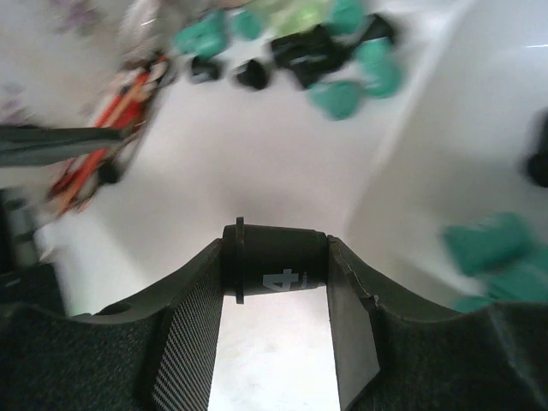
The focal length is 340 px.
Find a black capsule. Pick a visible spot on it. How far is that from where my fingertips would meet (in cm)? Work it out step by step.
Where the fingertips would meet: at (263, 248), depth ≈ 14.9 cm
Black capsule: at (252, 74), depth ≈ 38.2 cm
Ahead = object depth − fingertip depth = 38.2 − 14.9 = 23.3 cm
Right of the fingertips ≈ -2.2 cm
Down from the fingertips ≈ -16.9 cm
Distance = √(ahead² + right² + down²) = √(23.3² + (-2.2)² + (-16.9)²) = 28.9 cm
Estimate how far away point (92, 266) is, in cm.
48.9
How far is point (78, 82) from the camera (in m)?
0.636
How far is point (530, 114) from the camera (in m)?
0.226
